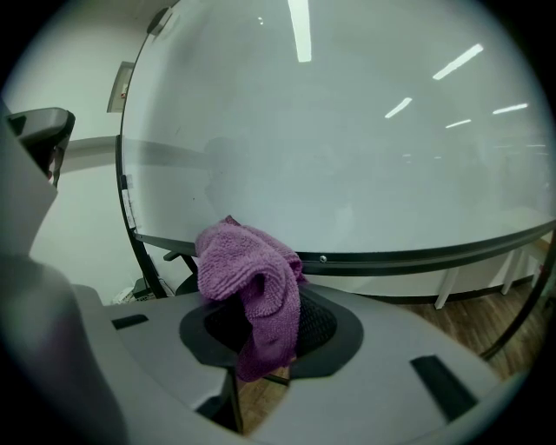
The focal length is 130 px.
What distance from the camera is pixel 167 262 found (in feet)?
2.407

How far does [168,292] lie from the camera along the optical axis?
751 mm

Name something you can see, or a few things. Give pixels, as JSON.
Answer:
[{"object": "purple cloth", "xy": [250, 282]}]
